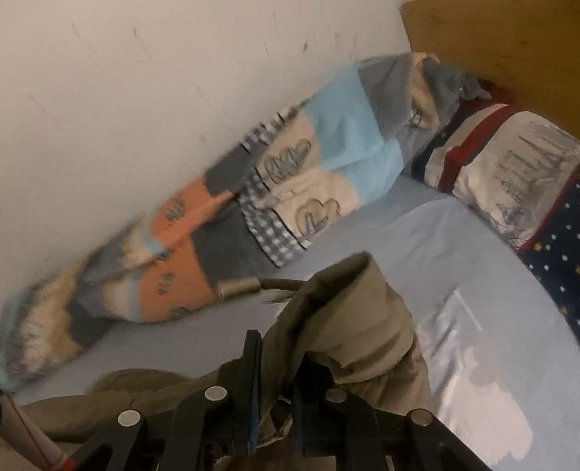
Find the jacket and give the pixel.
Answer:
(344, 325)

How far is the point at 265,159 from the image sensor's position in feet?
1.873

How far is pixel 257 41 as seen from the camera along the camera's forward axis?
72.3cm

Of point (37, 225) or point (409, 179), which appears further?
point (37, 225)

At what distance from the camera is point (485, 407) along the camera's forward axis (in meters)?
0.212

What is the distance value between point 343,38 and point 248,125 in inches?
17.70

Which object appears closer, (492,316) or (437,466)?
(437,466)

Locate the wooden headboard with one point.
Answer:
[528,27]

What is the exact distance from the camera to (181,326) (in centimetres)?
51.6

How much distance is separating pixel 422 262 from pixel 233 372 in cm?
40.0

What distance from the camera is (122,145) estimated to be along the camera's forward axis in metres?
0.778

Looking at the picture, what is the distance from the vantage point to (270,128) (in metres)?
0.575

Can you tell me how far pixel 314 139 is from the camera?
1.681ft

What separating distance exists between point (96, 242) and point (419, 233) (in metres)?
1.073

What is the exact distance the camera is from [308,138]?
0.520 m

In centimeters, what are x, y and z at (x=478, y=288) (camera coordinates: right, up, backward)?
(27.1, -6.8, -33.4)

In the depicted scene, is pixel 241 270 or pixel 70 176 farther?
pixel 70 176

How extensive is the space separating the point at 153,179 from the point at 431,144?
832mm

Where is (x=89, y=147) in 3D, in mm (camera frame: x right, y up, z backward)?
(-658, 319, -739)

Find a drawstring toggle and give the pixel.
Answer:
(237, 289)
